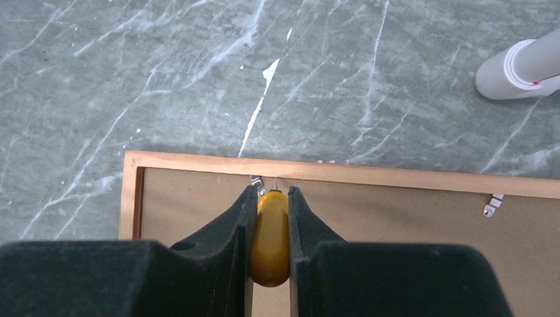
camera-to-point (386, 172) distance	22.4 centimeters.
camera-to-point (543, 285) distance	22.7 centimeters.
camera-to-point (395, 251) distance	3.3 centimeters.
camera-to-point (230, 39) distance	26.1 centimeters.
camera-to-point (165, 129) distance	26.8 centimeters.
